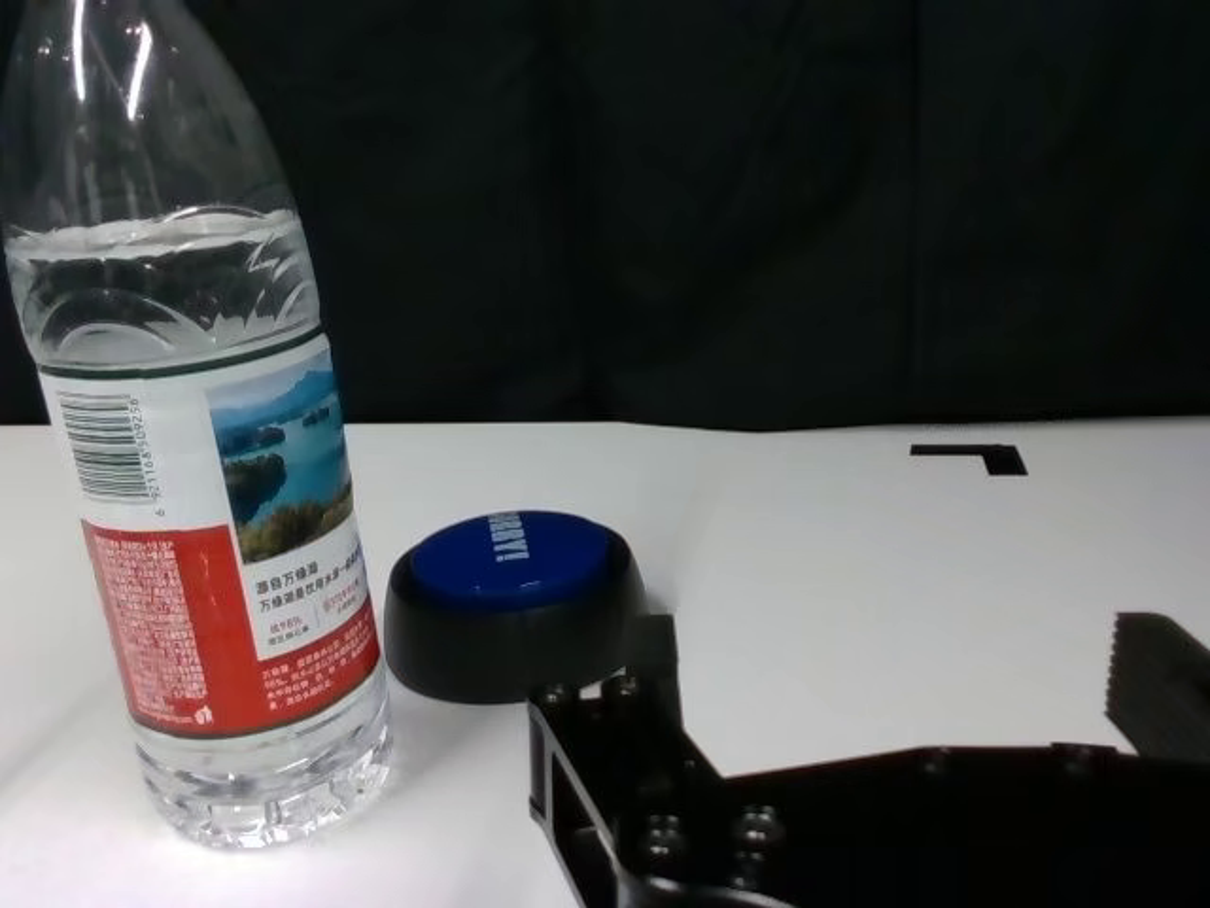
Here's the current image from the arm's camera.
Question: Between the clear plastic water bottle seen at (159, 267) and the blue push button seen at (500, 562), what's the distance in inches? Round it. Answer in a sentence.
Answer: Between the clear plastic water bottle seen at (159, 267) and the blue push button seen at (500, 562), the distance is 6 inches.

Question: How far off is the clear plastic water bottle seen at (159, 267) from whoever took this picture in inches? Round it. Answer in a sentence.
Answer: The camera is separated from the clear plastic water bottle seen at (159, 267) by 9 inches.

